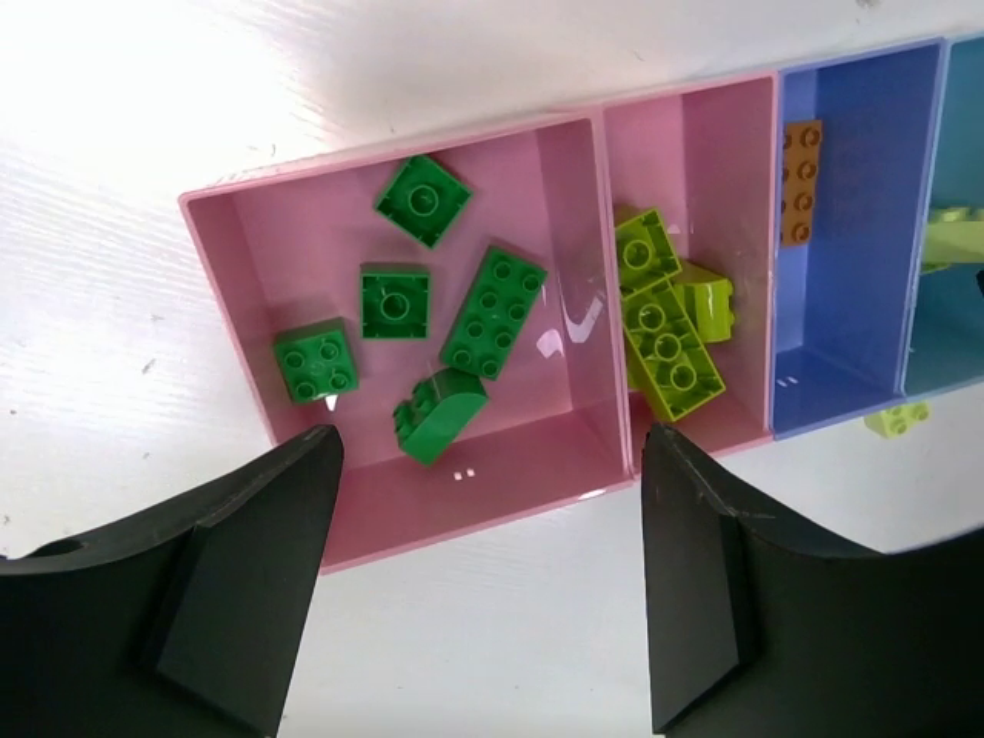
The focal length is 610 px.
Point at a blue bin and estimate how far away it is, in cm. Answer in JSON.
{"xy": [846, 283], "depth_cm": 31.9}
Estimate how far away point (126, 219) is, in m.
0.263
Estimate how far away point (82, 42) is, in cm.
23.6
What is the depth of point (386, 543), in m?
0.271
